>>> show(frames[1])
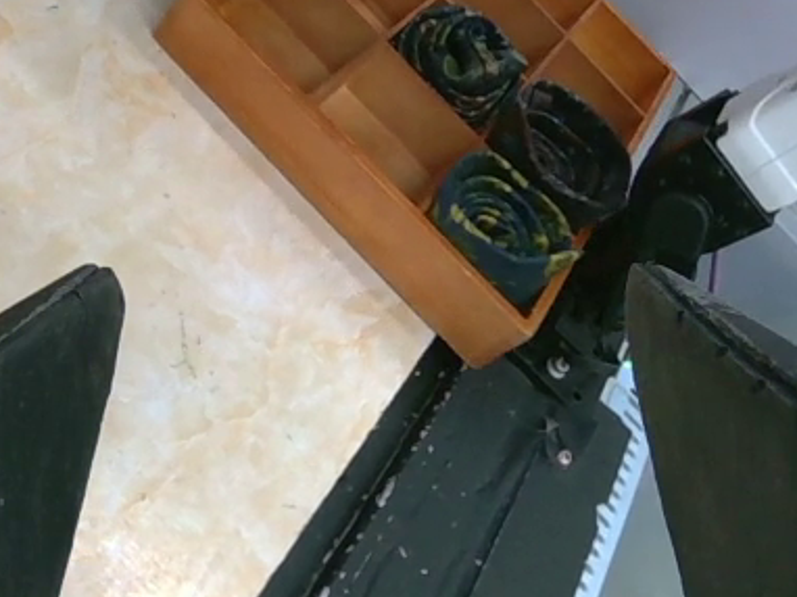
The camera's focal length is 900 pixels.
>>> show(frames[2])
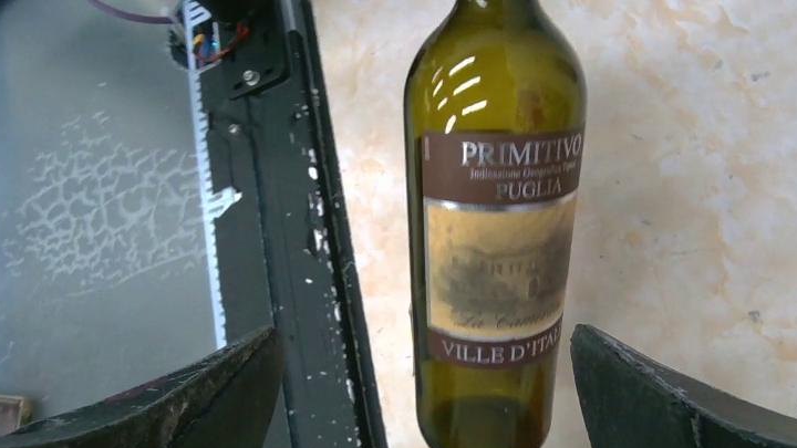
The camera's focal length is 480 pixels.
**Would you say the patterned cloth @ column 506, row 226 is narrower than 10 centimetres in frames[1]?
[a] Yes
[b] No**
[a]

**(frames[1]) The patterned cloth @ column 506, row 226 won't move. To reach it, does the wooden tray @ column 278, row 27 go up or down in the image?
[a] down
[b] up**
[a]

